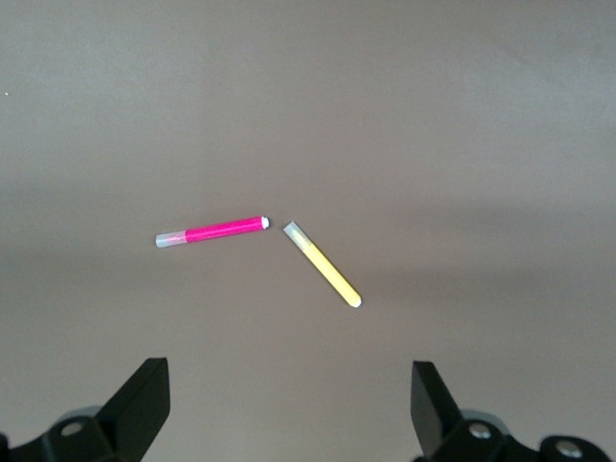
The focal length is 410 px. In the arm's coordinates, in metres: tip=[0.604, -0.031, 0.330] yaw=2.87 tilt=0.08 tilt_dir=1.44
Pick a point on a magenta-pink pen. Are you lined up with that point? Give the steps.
Magenta-pink pen: pixel (251, 224)
Going straight down, the gripper lands at: (306, 216)
Error right in the picture ≈ -0.065 m
Error up in the picture ≈ -0.007 m
Picture right, in the arm's axes = (cos(yaw), sin(yaw)) = (cos(2.87), sin(2.87)) = (-0.963, 0.268)
Picture up, in the arm's axes = (-sin(yaw), cos(yaw)) = (-0.268, -0.963)
Move = error right × picture right + error up × picture up = -0.065 × (-0.963, 0.268) + (-0.007) × (-0.268, -0.963) = (0.064, -0.011) m
Goal = tip + move = (0.604, -0.031) + (0.064, -0.011) = (0.668, -0.042) m
Distance to move = √(0.064² + (-0.011)²) = 0.065 m
Lined up (within 0.02 m)? 0.065 ≥ 0.02, so no
